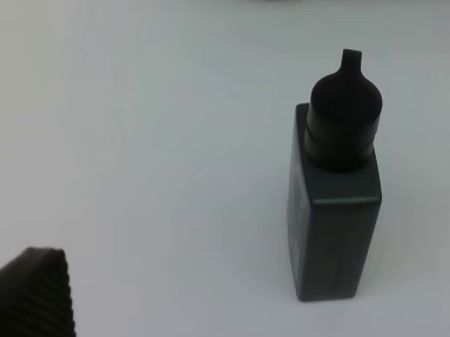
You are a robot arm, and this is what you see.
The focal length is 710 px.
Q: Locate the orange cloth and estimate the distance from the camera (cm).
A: I can't find the orange cloth in this picture.
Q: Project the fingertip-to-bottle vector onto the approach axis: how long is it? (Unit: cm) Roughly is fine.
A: 15cm
